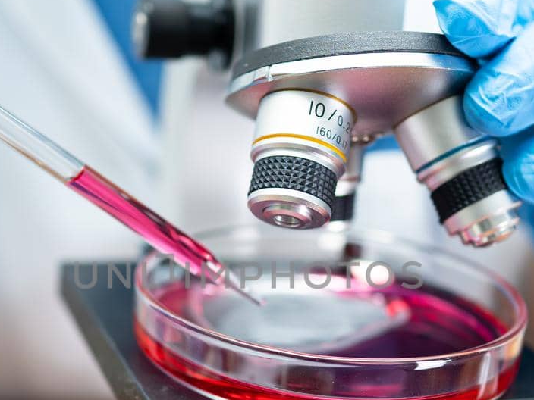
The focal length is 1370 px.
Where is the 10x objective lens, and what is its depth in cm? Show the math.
Location: (298, 157)
Opposite edges: (285, 226), (312, 91)
Span in the image = sqrt((312 - 285)^2 + (226 - 91)^2) = 138 px
Actual span ≈ 2.9 cm
Depth = focal length * actual span / span in the image = 1370 * 2.9 / 138 = 28.8 cm
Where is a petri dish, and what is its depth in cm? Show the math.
Location: (334, 326)
Opposite edges: (134, 315), (520, 340)
Span in the image = sqrt((520 - 134)^2 + (340 - 315)^2) = 387 px
Actual span ≈ 9.7 cm
Depth = focal length * actual span / span in the image = 1370 * 9.7 / 387 = 34.3 cm
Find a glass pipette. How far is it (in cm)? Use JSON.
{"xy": [71, 170], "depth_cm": 32.1}
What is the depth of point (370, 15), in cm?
30.0
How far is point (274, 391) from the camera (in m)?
0.298
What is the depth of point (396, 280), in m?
0.374
